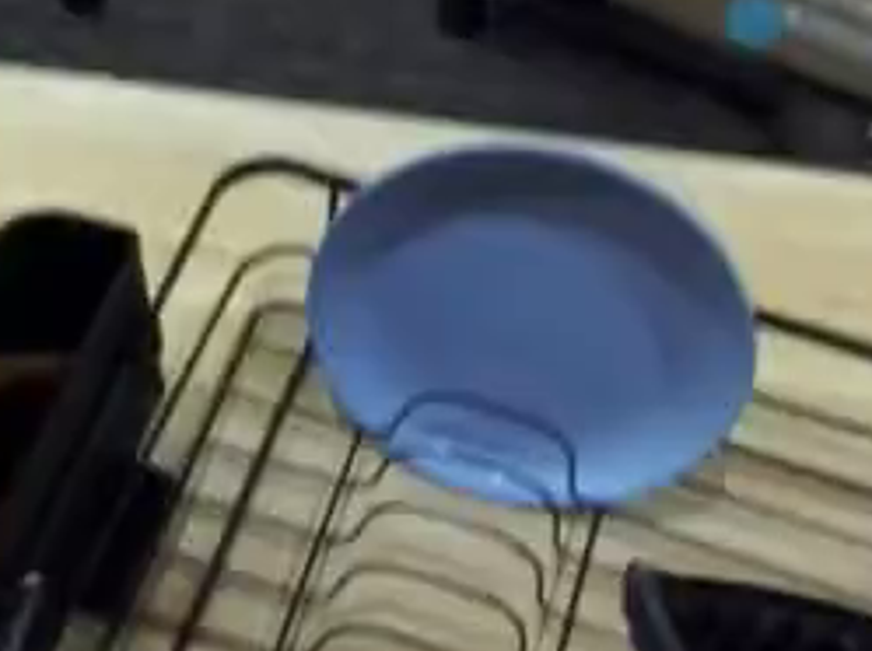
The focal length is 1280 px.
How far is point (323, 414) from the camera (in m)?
0.59
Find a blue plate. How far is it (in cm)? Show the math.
Pixel: (527, 302)
Edge pixels: (309, 327), (751, 327)
Size in the image = 751 - 309 = 442 px
Physical size ≈ 17.4 cm
Distance = focal length × physical size / size in the image = 1280 × 17.4 / 442 = 50.4 cm
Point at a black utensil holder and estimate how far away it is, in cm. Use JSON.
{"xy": [50, 295], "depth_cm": 49.8}
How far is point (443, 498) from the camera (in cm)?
56.9
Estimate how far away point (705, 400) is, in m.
0.50
